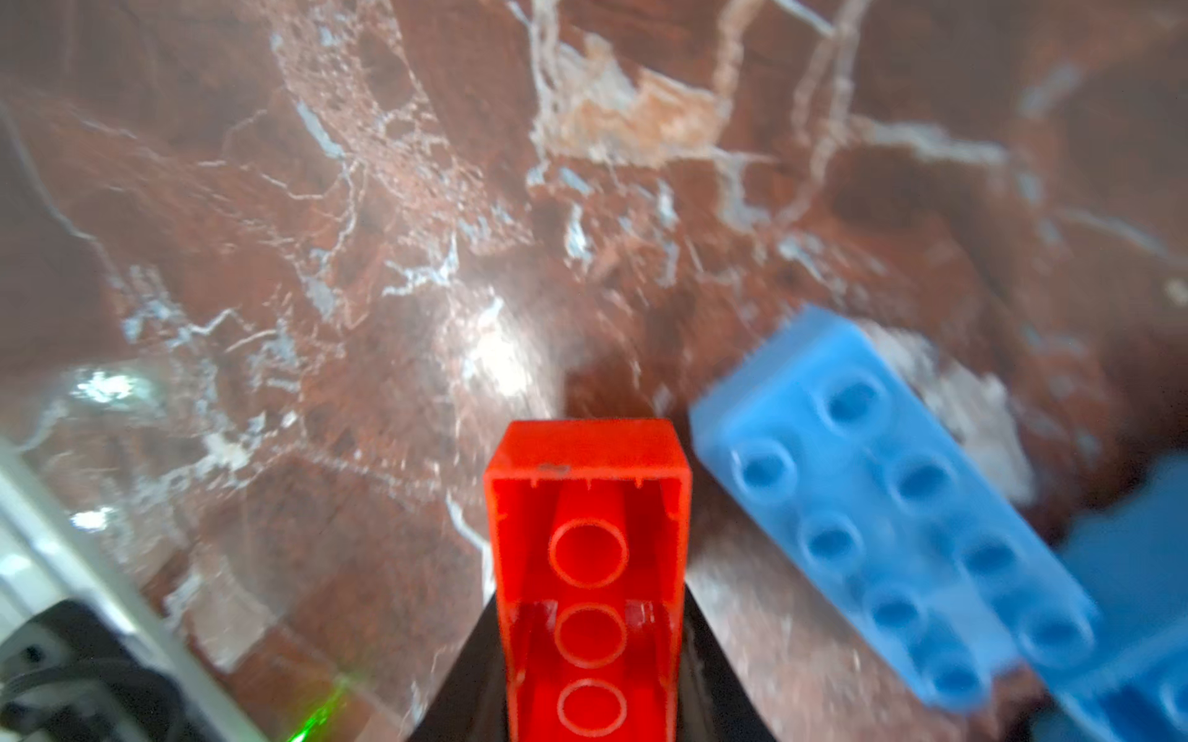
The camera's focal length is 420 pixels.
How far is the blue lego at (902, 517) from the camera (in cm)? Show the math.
True size ≈ 3.1 cm
Endpoints: (820, 589), (969, 461)
Size in pixels = √((969 − 820)² + (589 − 461)²) = 196 px
Distance from the camera = focal length × true size ÷ size in pixels = 420 × 3.1 ÷ 196 = 6.6 cm
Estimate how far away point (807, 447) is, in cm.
6.8
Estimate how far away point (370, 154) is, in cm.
8.9
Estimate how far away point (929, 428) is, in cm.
6.4
